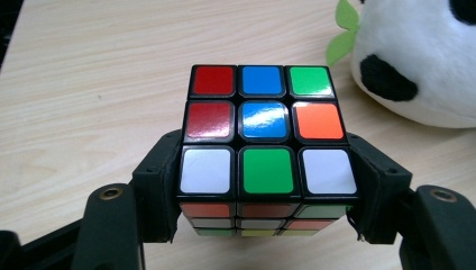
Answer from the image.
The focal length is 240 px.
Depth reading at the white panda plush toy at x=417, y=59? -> I'd estimate 6 in.
